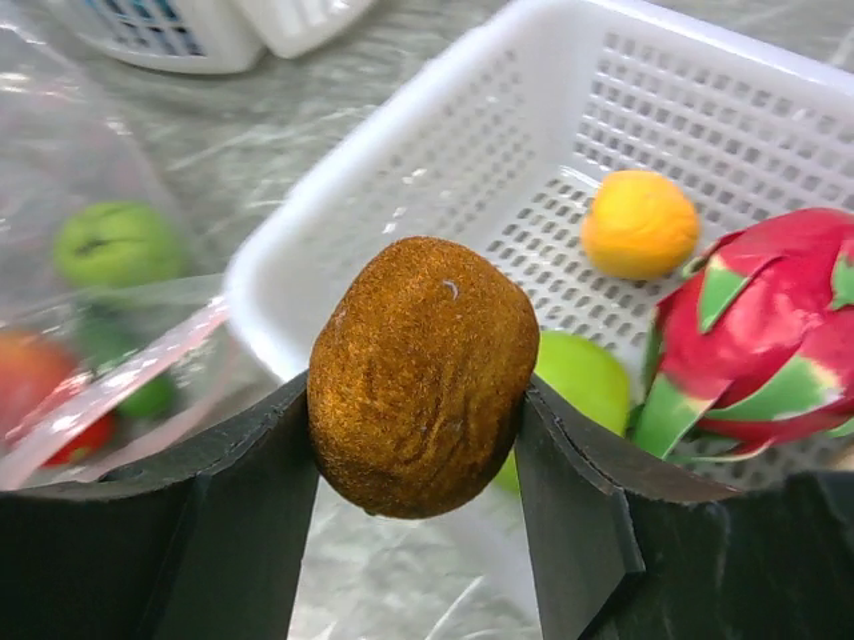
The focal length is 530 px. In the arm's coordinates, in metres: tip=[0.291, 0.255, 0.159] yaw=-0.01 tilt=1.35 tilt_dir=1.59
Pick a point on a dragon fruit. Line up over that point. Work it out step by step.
Dragon fruit: pixel (751, 346)
Where the gripper would land: (418, 382)
Gap right in the picture ≈ 0.122 m
Gap up in the picture ≈ 0.032 m
Picture right, in the arm's axes = (cos(yaw), sin(yaw)) = (cos(-0.01), sin(-0.01)) = (1.000, -0.010)
Picture up, in the arm's axes = (-sin(yaw), cos(yaw)) = (0.010, 1.000)
Move = gap right · picture right + gap up · picture up = 0.122 · (1.000, -0.010) + 0.032 · (0.010, 1.000) = (0.122, 0.031) m
Target = tip + move = (0.291, 0.255) + (0.122, 0.031) = (0.413, 0.286) m
Distance to move = √(0.122² + 0.031²) = 0.126 m
Lined up to begin with (within 0.02 m)? 0.126 ≥ 0.02, so no
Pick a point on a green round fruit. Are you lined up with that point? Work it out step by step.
Green round fruit: pixel (111, 246)
Where the gripper would land: (418, 382)
Gap right in the picture ≈ -0.210 m
Gap up in the picture ≈ 0.131 m
Picture right, in the arm's axes = (cos(yaw), sin(yaw)) = (cos(-0.01), sin(-0.01)) = (1.000, -0.010)
Picture up, in the arm's axes = (-sin(yaw), cos(yaw)) = (0.010, 1.000)
Move = gap right · picture right + gap up · picture up = -0.210 · (1.000, -0.010) + 0.131 · (0.010, 1.000) = (-0.209, 0.133) m
Target = tip + move = (0.291, 0.255) + (-0.209, 0.133) = (0.082, 0.388) m
Distance to move = √((-0.209)² + 0.133²) = 0.248 m
Lined up (within 0.02 m)? 0.248 ≥ 0.02, so no
